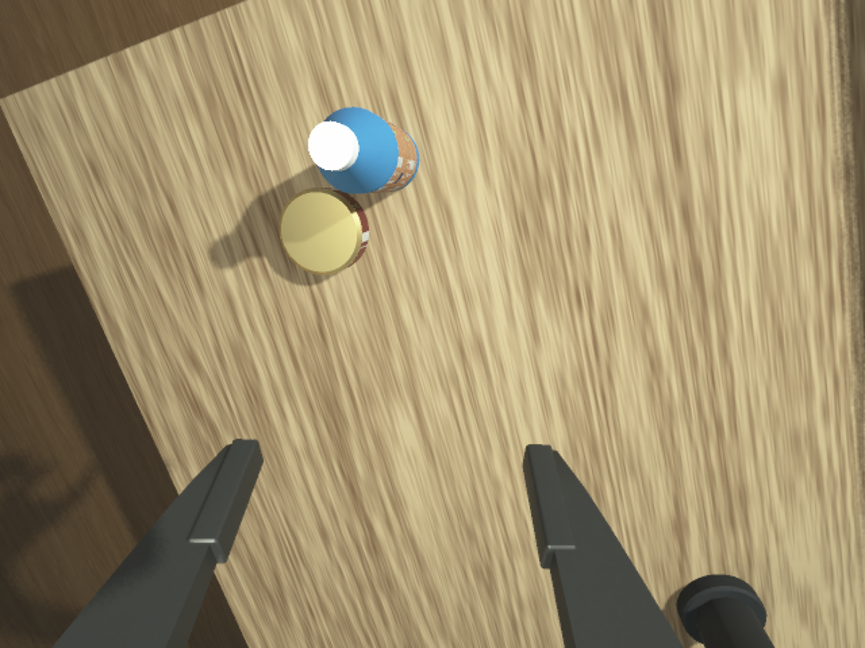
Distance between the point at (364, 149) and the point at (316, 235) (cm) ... 15.6
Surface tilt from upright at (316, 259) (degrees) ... 90
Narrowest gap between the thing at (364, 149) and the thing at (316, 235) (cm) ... 2.0
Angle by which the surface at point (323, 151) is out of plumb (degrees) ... 90
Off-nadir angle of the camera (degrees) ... 18
